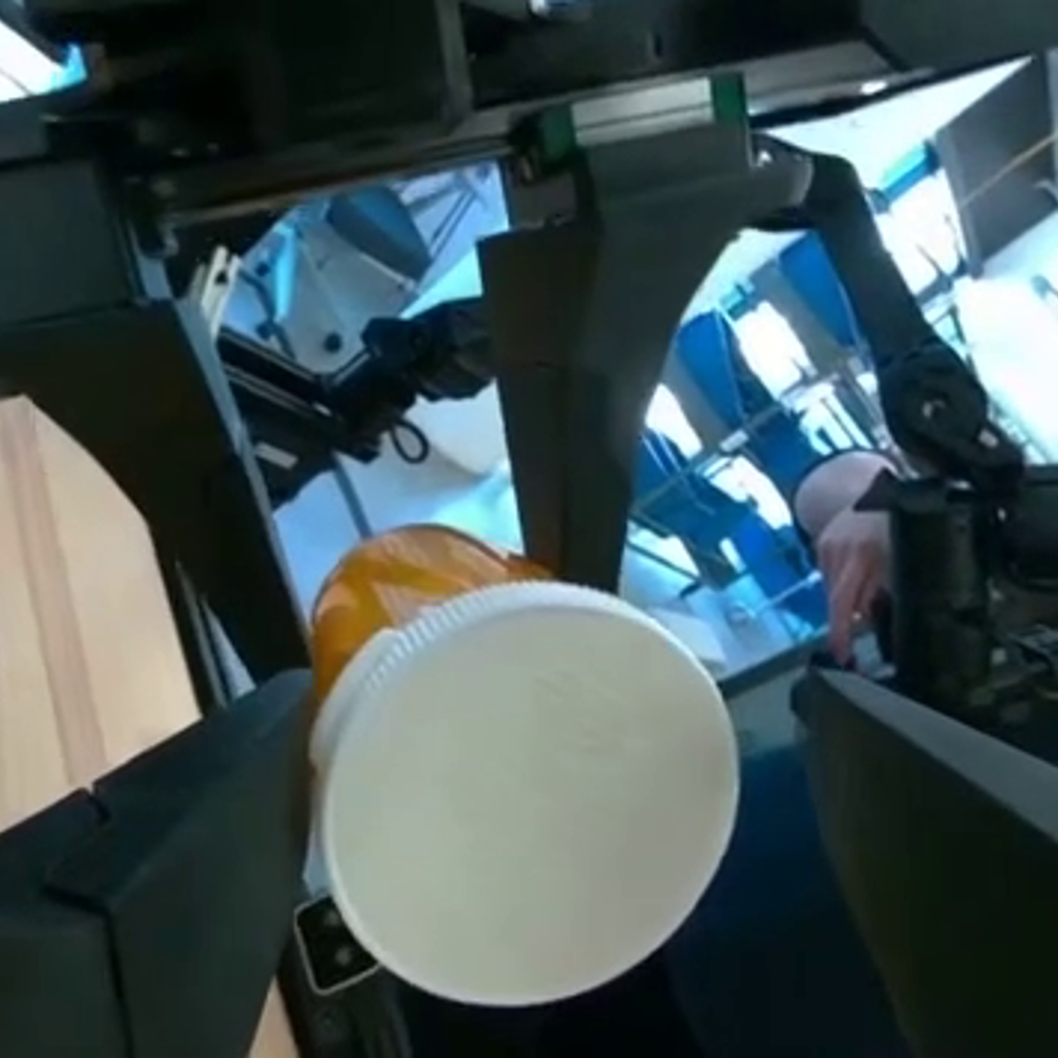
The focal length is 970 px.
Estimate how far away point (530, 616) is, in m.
0.091
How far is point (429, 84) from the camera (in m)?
0.110
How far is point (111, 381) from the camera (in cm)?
11.7
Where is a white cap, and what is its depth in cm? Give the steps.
Pixel: (524, 789)
Edges: (313, 793), (738, 793)
Apparent size = 738 − 313 = 425 px
True size ≈ 4.3 cm
Depth = focal length × true size ÷ apparent size = 970 × 4.3 ÷ 425 = 9.8 cm
